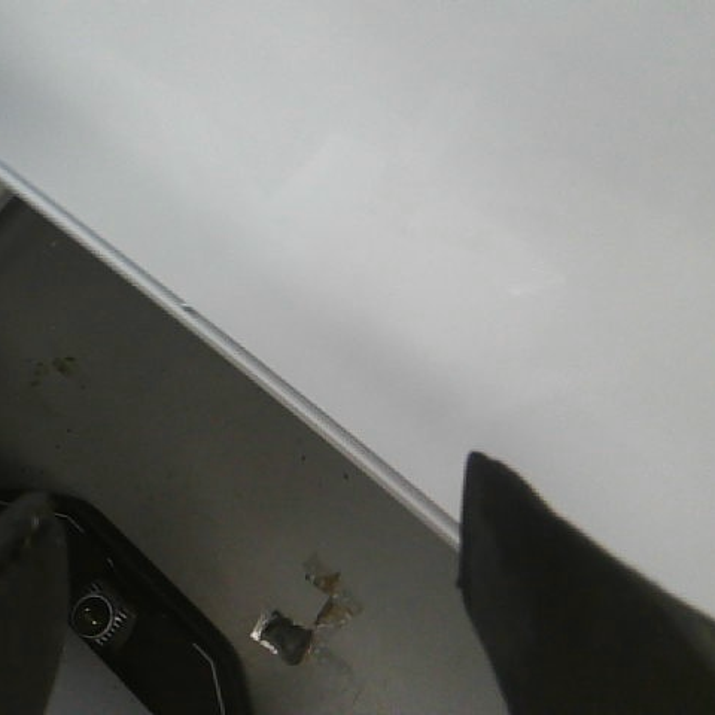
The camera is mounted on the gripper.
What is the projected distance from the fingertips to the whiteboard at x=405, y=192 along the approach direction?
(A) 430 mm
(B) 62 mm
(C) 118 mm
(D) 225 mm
D
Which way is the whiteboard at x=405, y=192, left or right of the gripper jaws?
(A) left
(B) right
B
